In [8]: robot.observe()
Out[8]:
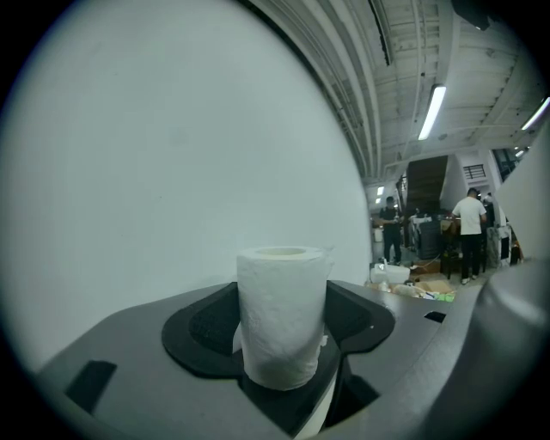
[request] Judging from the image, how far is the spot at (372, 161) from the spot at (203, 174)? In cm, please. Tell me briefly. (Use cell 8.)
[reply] Roughly 319.8 cm.
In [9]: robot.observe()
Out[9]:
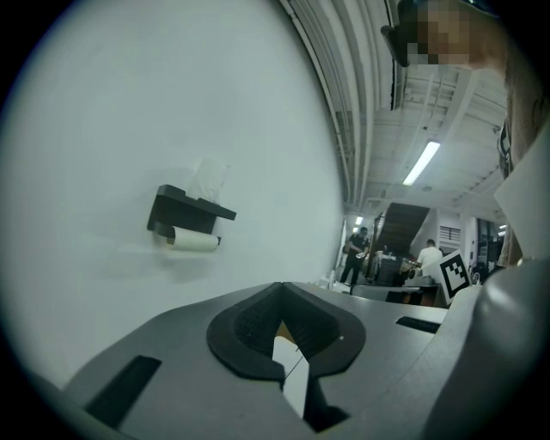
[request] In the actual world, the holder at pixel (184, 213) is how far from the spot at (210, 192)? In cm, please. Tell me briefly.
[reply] Somewhere around 9.9 cm.
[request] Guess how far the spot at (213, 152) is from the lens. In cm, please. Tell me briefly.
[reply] That's 31.9 cm.
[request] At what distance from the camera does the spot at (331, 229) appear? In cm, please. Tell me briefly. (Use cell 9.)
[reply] Around 218.3 cm.
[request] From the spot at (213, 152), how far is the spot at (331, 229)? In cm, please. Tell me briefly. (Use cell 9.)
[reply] Roughly 220.8 cm in a straight line.
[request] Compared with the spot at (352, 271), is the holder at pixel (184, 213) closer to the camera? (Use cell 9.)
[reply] yes
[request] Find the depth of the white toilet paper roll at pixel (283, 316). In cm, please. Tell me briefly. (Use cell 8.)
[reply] 6.6 cm.
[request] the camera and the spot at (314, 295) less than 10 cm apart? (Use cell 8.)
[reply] yes
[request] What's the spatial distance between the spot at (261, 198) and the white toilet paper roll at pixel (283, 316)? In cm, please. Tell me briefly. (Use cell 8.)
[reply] It comes to 12.8 cm.
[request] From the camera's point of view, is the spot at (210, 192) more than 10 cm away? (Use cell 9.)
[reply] yes
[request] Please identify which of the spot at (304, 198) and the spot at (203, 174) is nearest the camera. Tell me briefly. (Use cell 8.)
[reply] Closer: the spot at (203, 174)
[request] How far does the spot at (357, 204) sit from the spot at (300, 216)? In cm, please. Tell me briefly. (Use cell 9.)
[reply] Close to 359.2 cm.
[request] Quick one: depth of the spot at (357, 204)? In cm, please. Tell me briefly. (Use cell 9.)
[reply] Close to 362.9 cm.
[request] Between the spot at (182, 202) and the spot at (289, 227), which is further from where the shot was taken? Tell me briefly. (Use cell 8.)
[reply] the spot at (289, 227)
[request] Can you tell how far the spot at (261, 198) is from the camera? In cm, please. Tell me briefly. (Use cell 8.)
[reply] About 16.0 cm from the camera.
